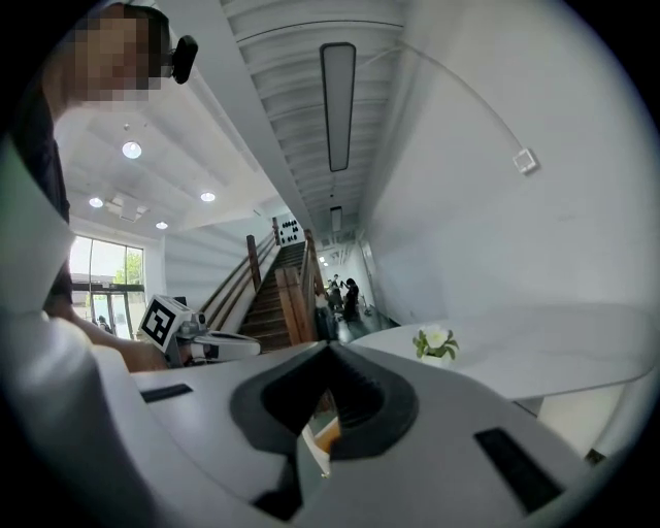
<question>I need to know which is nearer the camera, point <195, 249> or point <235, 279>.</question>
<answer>Point <195, 249></answer>
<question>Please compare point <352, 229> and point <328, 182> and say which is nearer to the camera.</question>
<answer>Point <328, 182></answer>
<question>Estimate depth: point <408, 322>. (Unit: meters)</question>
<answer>Around 2.13 m</answer>
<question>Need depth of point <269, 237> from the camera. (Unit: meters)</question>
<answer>Around 4.93 m</answer>
